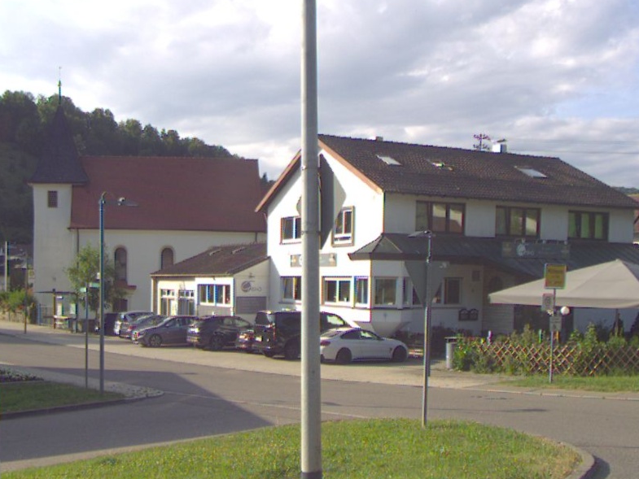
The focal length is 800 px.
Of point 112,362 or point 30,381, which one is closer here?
point 30,381

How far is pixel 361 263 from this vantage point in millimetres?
35306

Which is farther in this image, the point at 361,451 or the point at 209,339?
the point at 209,339

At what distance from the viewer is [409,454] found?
1002cm

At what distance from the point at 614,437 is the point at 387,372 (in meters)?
14.4

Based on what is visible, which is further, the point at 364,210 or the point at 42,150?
the point at 42,150

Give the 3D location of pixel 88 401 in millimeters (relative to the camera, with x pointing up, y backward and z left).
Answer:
(-3571, -17779, 5342)

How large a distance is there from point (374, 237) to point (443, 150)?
1018cm

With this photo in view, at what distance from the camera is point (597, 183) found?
151ft

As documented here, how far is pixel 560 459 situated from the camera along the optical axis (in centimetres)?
920

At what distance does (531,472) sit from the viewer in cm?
824

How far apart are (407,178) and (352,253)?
4234 mm

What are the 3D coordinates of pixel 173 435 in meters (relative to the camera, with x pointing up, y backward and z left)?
(-2.93, -12.15, 2.26)

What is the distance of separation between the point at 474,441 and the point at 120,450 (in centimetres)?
480

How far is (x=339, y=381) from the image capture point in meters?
22.4

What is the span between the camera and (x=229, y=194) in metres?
69.5

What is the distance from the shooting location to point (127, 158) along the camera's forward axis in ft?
230

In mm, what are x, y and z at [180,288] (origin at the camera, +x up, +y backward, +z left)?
(-2927, -49874, 8796)

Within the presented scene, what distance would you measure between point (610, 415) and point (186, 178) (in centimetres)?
5798

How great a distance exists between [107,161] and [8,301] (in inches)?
627

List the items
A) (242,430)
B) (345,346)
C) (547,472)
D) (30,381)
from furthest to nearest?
1. (345,346)
2. (30,381)
3. (242,430)
4. (547,472)

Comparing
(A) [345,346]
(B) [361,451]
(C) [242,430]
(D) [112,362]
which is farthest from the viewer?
(A) [345,346]

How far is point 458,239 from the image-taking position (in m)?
38.0
